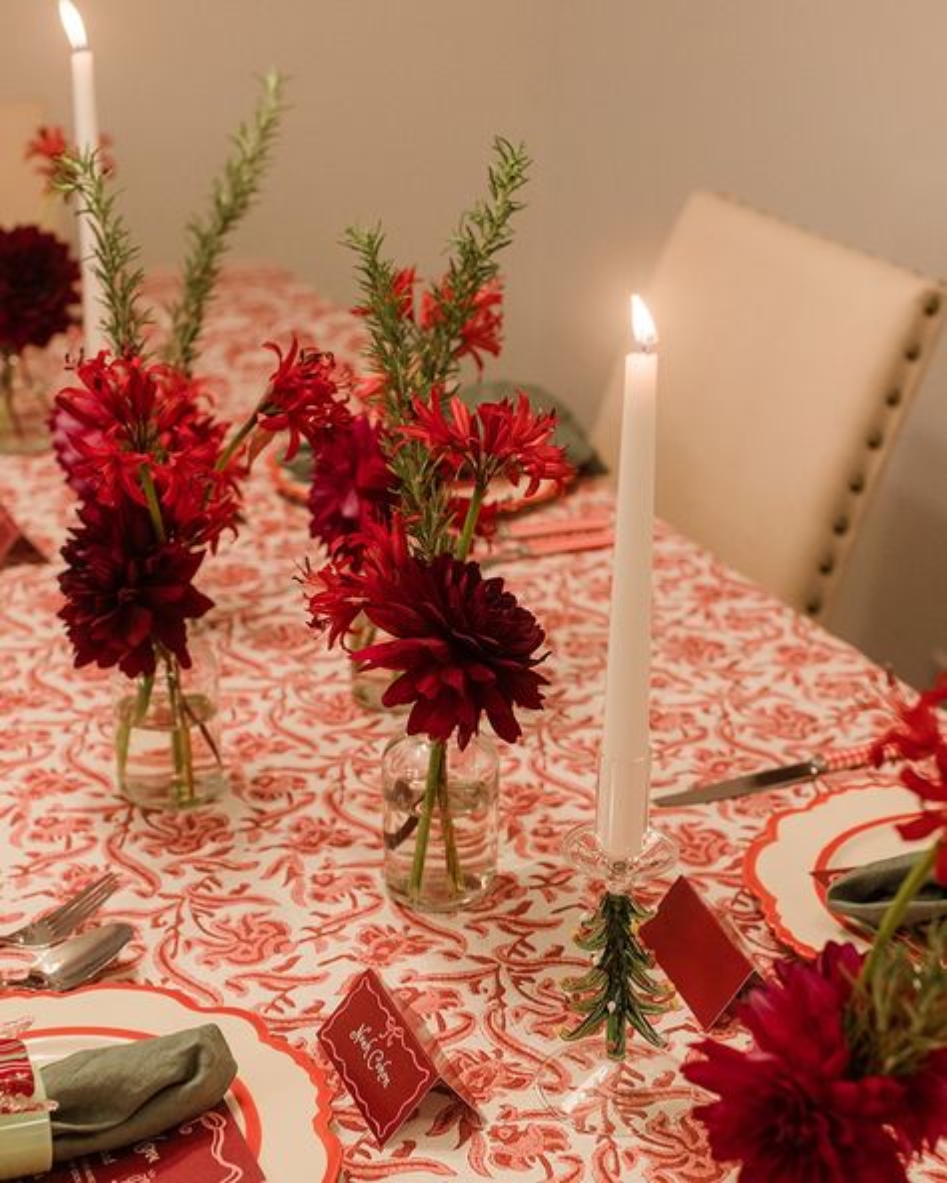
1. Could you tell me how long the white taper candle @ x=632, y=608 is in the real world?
0.24 m
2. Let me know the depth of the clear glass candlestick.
1.27 m
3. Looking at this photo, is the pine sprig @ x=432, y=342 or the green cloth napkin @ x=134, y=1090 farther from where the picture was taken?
The pine sprig
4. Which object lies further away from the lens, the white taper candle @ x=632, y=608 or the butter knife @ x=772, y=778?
The butter knife
